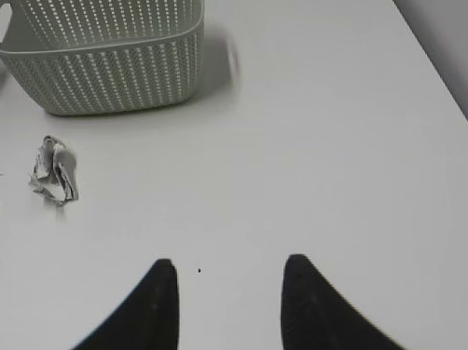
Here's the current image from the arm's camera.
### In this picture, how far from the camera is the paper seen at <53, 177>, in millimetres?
435

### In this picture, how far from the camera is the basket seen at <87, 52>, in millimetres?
416

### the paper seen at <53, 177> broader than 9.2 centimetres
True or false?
false

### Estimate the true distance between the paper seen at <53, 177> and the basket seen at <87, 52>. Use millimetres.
120

